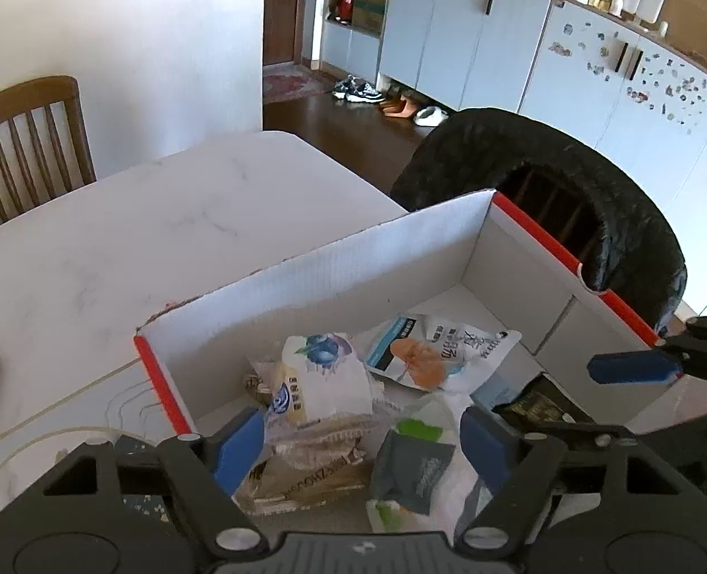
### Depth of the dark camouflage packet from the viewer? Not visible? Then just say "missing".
about 24 cm

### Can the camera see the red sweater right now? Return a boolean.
false

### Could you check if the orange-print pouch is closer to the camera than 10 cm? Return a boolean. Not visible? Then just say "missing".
false

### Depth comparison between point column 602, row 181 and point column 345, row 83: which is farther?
point column 345, row 83

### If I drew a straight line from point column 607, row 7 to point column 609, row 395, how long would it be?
about 192 cm

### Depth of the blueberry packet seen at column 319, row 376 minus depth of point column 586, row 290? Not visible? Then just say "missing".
about -6 cm

